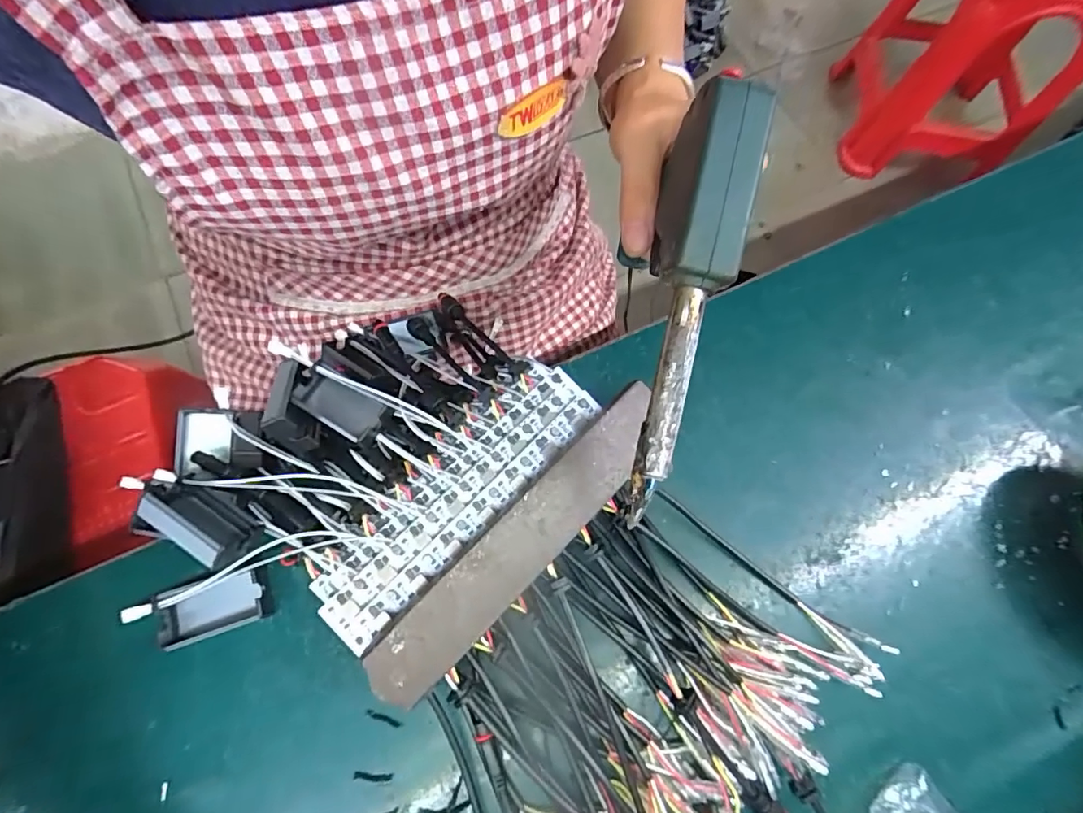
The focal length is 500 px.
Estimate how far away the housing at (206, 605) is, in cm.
27.1
